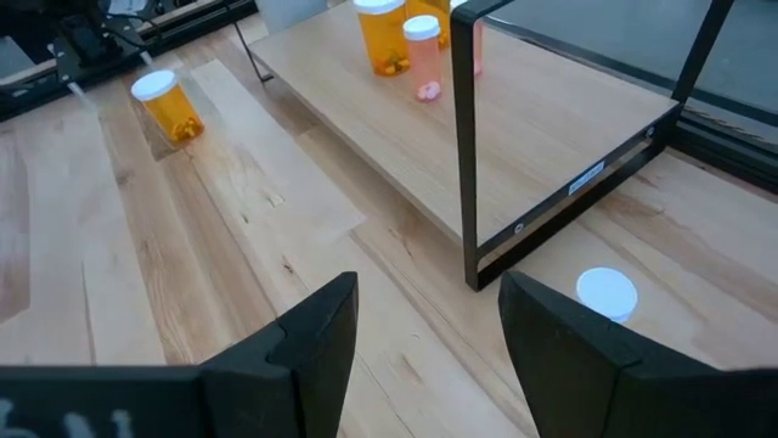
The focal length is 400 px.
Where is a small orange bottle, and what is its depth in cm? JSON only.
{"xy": [158, 90], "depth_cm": 39.8}
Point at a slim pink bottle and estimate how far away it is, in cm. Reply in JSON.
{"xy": [422, 26], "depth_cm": 29.4}
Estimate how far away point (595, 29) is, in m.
2.06
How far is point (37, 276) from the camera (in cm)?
34.5
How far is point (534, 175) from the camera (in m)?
0.26
